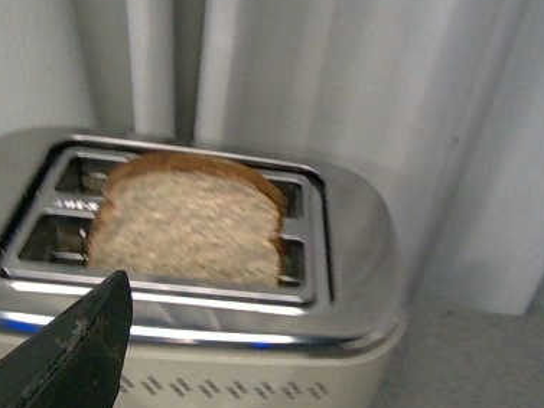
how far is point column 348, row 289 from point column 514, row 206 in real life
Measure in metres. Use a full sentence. Measured point to point, point column 514, row 206 and point column 348, row 289 are 0.263 meters apart.
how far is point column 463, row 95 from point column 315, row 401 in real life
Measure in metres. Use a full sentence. Measured point to point, point column 315, row 401 and point column 463, row 95 are 0.270 meters apart.
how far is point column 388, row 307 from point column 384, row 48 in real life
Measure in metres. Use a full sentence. Measured point to point, point column 384, row 48 and point column 388, row 307 are 0.212 meters apart.
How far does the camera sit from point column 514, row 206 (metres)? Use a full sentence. The picture puts point column 514, row 206 at a depth of 0.491 meters.
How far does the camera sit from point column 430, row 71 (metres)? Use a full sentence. Judging by eye, point column 430, row 71 is 0.395 meters from the camera.
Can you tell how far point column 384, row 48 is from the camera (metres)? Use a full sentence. The camera is separated from point column 384, row 48 by 0.417 meters.
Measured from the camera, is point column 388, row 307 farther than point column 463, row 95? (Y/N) N
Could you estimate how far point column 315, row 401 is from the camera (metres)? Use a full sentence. Point column 315, row 401 has a depth from the camera of 0.297 meters.
